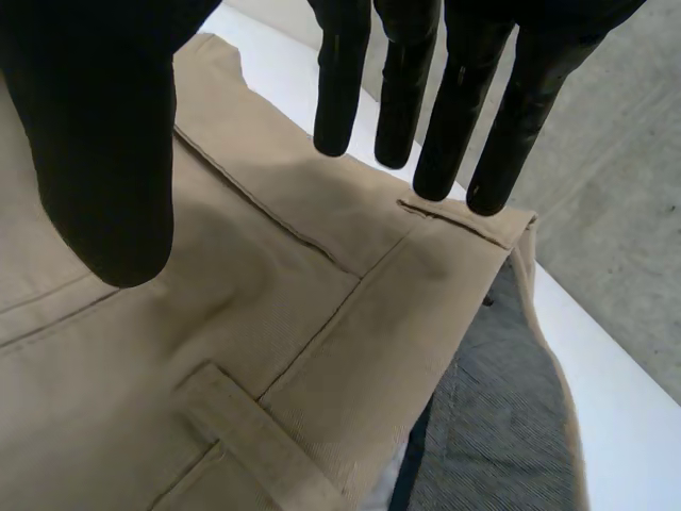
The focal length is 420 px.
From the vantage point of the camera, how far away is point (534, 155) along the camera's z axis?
58.6cm

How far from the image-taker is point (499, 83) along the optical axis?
2.026 feet

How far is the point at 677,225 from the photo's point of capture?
476mm

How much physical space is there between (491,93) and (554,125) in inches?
4.32

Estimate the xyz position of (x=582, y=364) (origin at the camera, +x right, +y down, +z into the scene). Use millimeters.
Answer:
(234, 107, 395)

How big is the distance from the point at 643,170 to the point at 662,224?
67mm

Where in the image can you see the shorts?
(265, 319)

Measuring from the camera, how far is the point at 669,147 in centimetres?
48.1

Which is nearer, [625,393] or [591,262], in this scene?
[625,393]

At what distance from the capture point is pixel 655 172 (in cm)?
49.0

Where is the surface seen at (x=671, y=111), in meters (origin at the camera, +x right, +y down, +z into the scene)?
(0.388, -0.163, 0.481)

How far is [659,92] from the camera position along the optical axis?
0.49 m

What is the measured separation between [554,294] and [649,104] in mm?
251

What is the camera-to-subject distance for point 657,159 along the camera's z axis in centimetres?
48.9

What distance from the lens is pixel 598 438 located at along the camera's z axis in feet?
1.01

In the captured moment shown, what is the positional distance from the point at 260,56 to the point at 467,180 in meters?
0.35

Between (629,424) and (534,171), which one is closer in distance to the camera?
(629,424)

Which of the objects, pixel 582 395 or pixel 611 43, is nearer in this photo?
pixel 582 395
